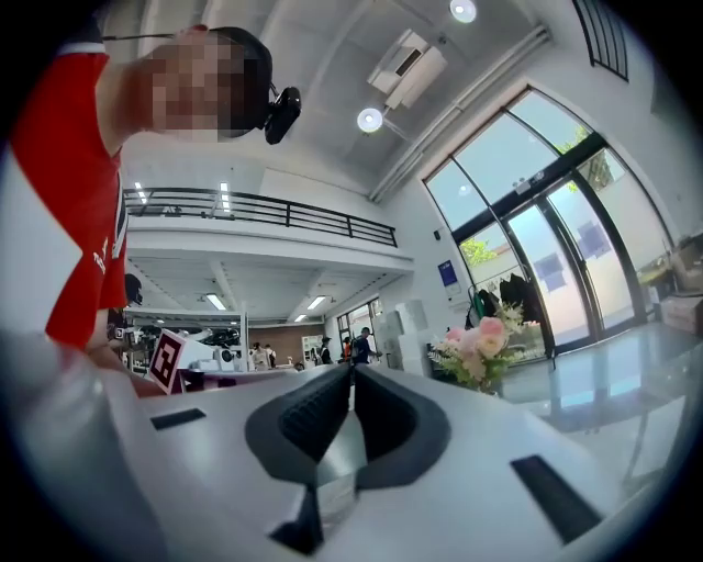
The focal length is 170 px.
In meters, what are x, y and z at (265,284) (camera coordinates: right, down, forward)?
(-2.066, 0.036, 3.574)

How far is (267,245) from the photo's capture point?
7.121 feet

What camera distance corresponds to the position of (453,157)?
2.92 metres

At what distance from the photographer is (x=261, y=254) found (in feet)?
6.84

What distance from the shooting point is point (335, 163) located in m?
4.03

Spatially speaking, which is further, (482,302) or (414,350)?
(414,350)

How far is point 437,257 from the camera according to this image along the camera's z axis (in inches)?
123.11

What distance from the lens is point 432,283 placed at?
10.580 feet

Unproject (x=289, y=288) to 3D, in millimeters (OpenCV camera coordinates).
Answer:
(-1624, 122, 3988)

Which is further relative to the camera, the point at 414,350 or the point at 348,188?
the point at 348,188

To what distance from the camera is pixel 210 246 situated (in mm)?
1755

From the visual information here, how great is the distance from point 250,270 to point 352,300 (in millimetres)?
3569

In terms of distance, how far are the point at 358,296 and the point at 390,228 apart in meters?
2.45

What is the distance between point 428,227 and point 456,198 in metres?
0.91

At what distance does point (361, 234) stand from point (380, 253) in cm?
72.7

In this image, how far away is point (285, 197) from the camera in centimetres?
307.9

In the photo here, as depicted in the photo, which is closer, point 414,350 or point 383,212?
point 414,350

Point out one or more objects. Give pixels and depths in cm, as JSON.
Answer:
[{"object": "flowers", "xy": [480, 350], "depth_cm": 24.9}]
